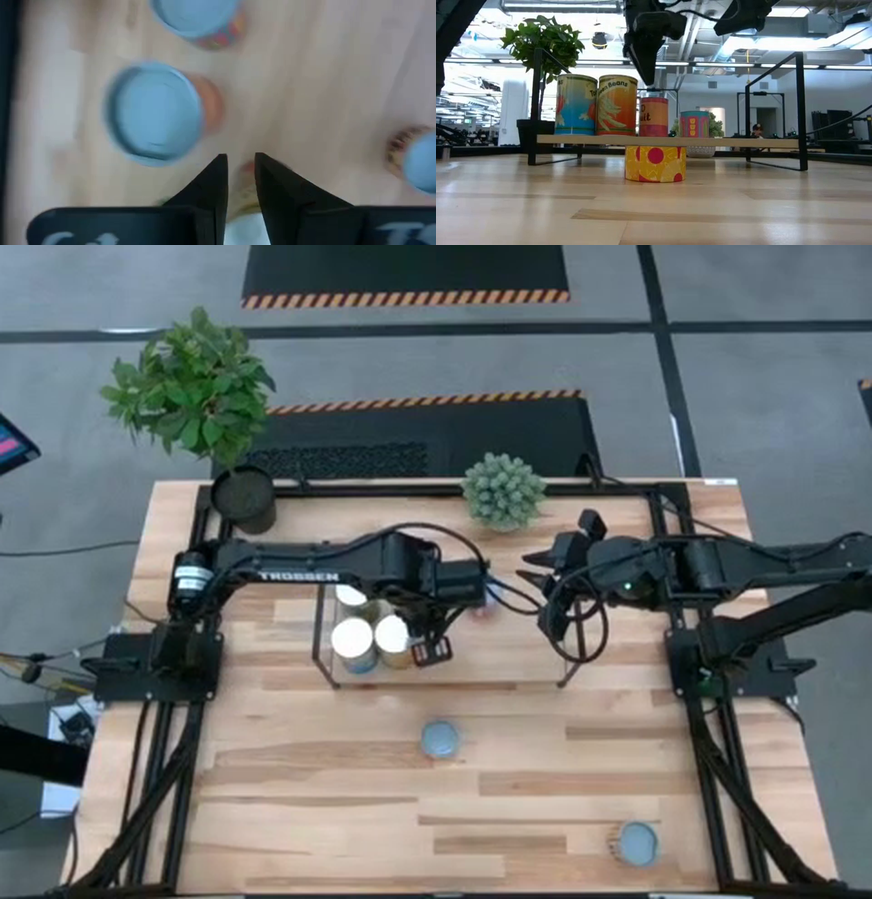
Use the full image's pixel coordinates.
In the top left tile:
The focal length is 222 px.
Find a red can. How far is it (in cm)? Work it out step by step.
Pixel: (156, 112)
Endpoints: (127, 67), (192, 148)
Span in pixels = √((192 − 127)² + (148 − 67)²) = 104 px
Physical span ≈ 6.4 cm
Distance = focal length × physical span ÷ span in pixels = 222 × 6.4 ÷ 104 = 13.7 cm
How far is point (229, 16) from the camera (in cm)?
15.2
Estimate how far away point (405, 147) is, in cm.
20.7
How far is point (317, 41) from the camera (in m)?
0.199
